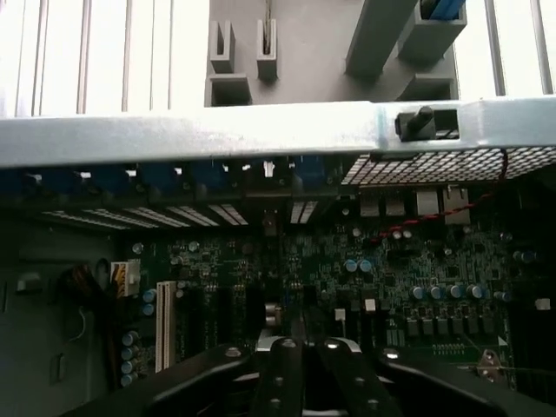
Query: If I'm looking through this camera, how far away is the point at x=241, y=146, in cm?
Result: 10.8
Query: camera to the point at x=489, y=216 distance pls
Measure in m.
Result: 0.253
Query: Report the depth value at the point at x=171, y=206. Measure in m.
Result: 0.159
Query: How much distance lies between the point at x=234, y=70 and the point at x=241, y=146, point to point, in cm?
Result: 20.9
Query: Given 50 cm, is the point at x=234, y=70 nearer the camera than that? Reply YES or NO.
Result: YES
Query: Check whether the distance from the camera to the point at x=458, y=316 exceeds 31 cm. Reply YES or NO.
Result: NO
